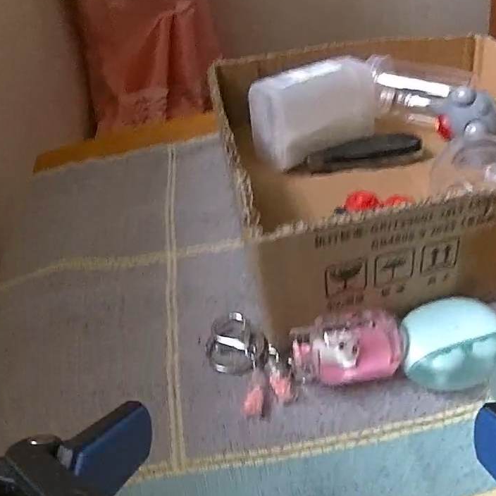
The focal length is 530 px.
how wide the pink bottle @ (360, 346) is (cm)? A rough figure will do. 3 centimeters
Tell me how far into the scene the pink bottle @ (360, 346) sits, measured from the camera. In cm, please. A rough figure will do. 24 centimeters
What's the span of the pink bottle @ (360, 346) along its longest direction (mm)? 53 millimeters
